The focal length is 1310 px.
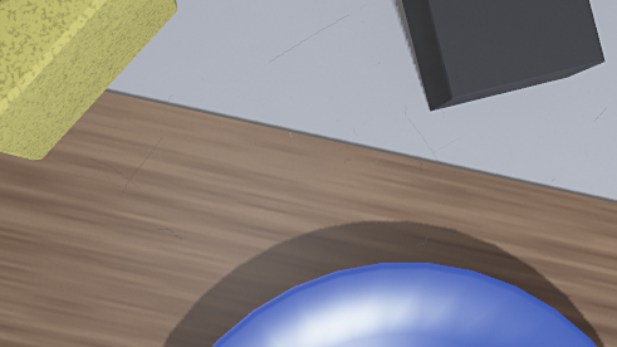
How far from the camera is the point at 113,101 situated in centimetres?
56.4

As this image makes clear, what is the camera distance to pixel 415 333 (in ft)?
1.826

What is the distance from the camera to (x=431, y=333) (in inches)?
21.91

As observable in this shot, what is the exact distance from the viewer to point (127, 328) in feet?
1.843

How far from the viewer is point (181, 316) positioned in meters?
0.563

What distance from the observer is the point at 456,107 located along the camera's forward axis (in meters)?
0.572

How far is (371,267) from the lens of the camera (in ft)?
1.791

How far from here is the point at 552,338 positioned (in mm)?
551

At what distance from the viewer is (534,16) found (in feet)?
1.673
